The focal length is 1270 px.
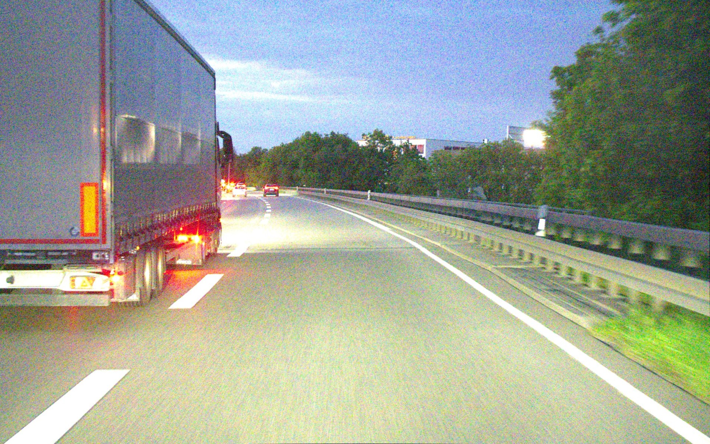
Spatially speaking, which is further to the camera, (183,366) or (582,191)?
(582,191)

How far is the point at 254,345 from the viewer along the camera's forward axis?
1253cm

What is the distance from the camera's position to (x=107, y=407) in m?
8.97

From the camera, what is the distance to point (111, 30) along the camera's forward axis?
1201 centimetres

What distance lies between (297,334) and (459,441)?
580 cm

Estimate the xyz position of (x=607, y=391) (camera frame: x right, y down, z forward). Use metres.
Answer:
(1.97, 1.34, 9.80)

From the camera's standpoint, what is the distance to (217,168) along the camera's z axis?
25.0 m

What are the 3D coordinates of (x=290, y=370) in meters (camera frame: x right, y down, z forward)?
(-0.53, 1.30, 10.86)

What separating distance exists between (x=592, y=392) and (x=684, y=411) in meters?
0.99

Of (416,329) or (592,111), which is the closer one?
(416,329)

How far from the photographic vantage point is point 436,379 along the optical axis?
34.2ft

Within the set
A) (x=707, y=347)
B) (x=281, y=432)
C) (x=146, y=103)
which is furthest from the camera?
(x=146, y=103)

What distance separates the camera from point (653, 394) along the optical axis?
9646 mm

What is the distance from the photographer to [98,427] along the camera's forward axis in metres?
8.31

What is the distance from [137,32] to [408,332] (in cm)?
462

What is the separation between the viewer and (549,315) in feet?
51.5

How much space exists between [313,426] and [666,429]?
229cm

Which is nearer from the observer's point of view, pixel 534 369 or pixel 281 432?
pixel 281 432

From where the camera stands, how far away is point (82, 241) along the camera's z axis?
1220 cm

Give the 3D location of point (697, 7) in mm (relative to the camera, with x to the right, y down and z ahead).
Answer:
(6598, -3996, 24239)

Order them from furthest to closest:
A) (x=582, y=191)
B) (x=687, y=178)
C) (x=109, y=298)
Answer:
1. (x=582, y=191)
2. (x=687, y=178)
3. (x=109, y=298)

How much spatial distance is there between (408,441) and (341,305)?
8.94 m

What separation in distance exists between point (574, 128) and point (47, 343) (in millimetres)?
26146
